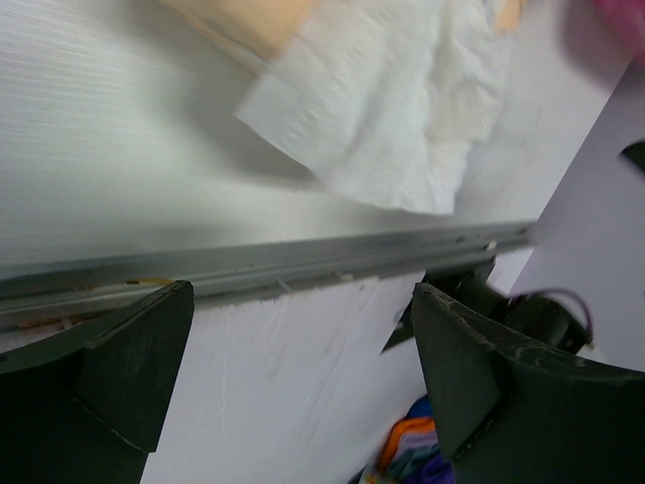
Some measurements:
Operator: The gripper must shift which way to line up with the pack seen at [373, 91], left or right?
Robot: Right, judging by the image.
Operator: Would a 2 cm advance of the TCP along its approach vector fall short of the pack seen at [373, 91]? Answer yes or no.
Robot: yes
